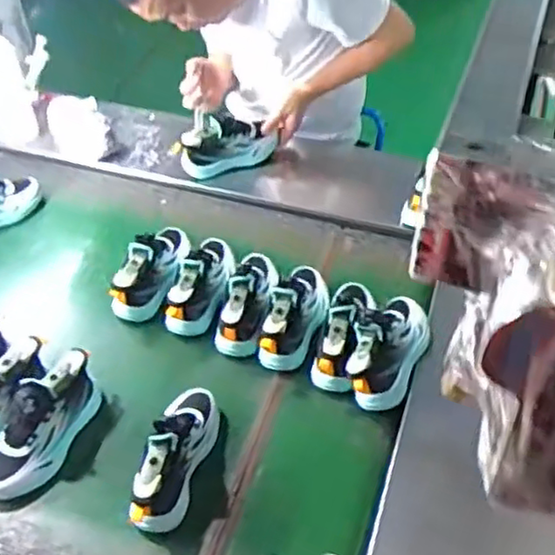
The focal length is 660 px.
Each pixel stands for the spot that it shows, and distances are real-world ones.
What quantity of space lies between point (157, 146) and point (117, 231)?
0.260 m

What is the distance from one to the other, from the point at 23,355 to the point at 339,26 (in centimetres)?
86.5

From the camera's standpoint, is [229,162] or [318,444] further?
[229,162]

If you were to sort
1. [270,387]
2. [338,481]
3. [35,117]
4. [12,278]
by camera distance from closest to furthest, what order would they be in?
[338,481] < [270,387] < [12,278] < [35,117]

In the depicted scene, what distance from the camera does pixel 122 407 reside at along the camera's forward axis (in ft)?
3.351

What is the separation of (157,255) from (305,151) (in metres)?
0.500

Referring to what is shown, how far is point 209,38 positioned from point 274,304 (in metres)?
0.780

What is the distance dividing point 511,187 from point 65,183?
1170 mm

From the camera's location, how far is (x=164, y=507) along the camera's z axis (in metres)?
0.876

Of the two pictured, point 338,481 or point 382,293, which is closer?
point 338,481

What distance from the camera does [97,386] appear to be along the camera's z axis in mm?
1013

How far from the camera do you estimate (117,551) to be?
0.893 metres

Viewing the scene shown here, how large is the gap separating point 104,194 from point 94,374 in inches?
21.21

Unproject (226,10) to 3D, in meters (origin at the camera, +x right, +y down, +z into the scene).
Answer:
(-0.101, -0.525, 1.300)

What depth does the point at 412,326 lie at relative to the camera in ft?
3.458

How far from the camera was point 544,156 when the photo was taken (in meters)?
0.366

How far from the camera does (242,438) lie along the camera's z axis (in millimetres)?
1005

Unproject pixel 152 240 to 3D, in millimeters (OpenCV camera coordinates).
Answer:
(-217, -64, 1153)

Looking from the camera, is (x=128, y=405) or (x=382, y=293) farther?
(x=382, y=293)

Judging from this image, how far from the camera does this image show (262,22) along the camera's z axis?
132.7cm

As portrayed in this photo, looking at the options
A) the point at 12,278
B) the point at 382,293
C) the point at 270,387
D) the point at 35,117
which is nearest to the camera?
the point at 270,387

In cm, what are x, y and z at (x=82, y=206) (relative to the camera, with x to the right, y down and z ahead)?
(-41.4, -15.1, 141.1)

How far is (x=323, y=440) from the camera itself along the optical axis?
99.8 cm
